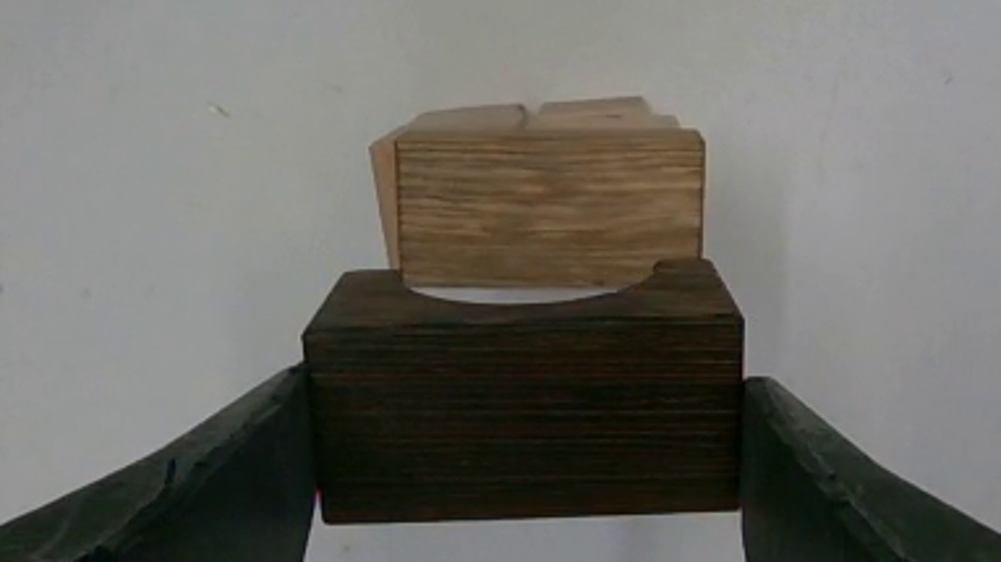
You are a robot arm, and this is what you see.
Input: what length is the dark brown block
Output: 5.8 centimeters
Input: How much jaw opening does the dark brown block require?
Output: 3.0 centimeters
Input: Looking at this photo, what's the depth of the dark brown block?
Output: 13.9 centimeters
